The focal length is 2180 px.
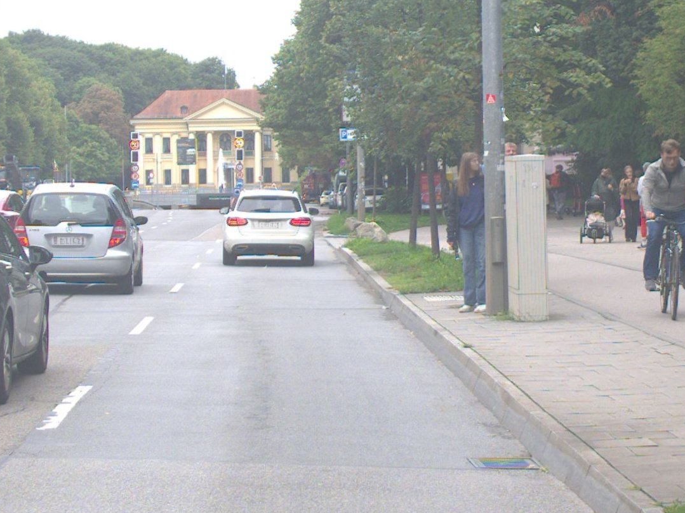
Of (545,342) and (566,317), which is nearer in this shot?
(545,342)

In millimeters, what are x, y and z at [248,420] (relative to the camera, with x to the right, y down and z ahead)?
(-610, 1054, 14082)

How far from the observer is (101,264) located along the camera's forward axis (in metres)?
29.7

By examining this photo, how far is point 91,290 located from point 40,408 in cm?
1505

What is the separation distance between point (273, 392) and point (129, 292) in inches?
533

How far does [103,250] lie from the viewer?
29691mm

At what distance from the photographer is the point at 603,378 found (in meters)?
15.5

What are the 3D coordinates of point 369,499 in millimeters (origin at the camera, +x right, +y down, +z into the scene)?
(138, 1209, 10925)

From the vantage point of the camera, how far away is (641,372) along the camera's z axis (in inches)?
623

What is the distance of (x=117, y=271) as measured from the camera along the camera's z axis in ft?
98.1

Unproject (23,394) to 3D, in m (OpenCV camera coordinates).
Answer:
(-2.30, 0.99, 15.65)

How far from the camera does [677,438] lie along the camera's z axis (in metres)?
12.0

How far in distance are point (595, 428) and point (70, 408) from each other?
12.7 feet

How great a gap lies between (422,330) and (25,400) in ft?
27.7

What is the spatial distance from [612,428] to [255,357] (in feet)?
22.7

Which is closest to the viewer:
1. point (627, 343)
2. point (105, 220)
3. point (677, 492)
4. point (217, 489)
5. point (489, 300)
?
point (677, 492)

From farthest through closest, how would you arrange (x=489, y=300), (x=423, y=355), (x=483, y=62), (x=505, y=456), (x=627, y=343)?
1. (x=483, y=62)
2. (x=489, y=300)
3. (x=423, y=355)
4. (x=627, y=343)
5. (x=505, y=456)

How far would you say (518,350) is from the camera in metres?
17.8

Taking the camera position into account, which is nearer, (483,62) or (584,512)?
(584,512)

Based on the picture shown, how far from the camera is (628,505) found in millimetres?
10366

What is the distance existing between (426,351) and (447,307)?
11.4 feet

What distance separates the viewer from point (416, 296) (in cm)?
2711

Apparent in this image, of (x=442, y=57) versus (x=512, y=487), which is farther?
(x=442, y=57)
